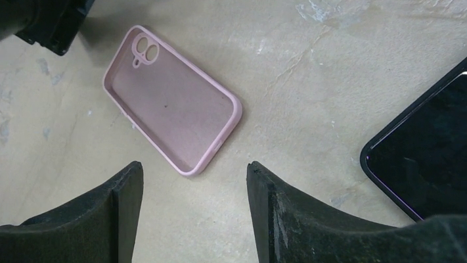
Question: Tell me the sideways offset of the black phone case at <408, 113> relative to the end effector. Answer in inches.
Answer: 4.6 in right

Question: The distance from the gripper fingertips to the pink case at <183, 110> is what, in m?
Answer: 0.107 m

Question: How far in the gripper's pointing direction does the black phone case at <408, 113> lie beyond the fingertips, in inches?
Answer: 1.0 in

